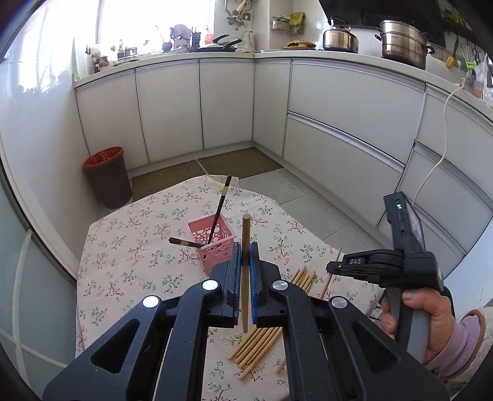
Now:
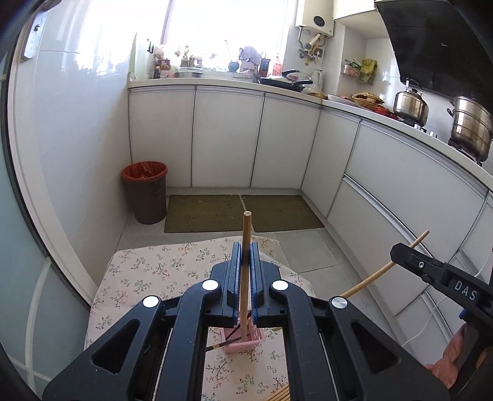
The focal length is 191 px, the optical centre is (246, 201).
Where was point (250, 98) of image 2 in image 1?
[185, 68]
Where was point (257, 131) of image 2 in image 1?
[198, 96]
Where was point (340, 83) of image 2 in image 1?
[271, 38]
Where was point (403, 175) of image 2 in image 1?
[340, 93]
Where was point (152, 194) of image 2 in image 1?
[114, 175]
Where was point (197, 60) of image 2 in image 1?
[132, 50]
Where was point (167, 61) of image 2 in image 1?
[104, 58]
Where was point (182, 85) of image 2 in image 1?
[122, 72]
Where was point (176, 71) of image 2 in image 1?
[114, 64]
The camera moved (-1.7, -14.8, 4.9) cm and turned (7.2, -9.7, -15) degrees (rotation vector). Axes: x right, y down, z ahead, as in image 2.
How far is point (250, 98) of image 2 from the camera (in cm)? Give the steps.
Same point in image 1: (185, 68)
Lens distortion: too large to triangulate
Depth by eye ≈ 99.0 cm
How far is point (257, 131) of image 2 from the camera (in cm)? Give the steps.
Same point in image 1: (198, 96)
Lens distortion: too large to triangulate
Depth by eye ≈ 111.8 cm
